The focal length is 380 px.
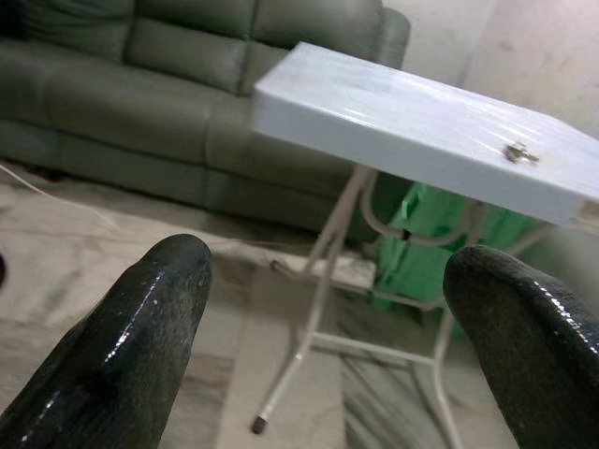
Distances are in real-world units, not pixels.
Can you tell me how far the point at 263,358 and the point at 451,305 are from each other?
3.141ft

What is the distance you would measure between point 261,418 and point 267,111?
0.700m

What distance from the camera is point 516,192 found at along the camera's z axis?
1.368 feet

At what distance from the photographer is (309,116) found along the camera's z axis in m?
0.406

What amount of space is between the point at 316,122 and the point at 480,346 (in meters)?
0.350

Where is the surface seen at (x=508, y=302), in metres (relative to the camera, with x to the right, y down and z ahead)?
(0.041, 0.016, 0.076)

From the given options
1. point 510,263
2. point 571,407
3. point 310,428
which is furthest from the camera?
point 310,428

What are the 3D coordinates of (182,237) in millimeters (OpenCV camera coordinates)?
(-32, 4, 98)

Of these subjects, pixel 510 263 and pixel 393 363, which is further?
pixel 393 363

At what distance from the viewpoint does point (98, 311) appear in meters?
0.064

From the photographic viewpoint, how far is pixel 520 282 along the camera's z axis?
75mm

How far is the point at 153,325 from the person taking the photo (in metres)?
0.065

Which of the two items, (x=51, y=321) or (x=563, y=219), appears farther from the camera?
(x=51, y=321)

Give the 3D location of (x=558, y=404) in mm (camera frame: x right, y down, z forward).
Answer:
(42, 30, 63)

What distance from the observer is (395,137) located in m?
0.408

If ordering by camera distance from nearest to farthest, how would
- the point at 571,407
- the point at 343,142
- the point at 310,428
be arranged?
1. the point at 571,407
2. the point at 343,142
3. the point at 310,428

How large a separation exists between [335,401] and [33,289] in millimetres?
830

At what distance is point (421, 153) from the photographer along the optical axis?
412mm

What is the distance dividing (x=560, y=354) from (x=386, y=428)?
0.978 metres

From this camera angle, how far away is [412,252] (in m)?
1.113

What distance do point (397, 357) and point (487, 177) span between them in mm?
821

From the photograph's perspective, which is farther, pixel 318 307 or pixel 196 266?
pixel 318 307

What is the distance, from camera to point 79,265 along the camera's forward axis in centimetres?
110.0
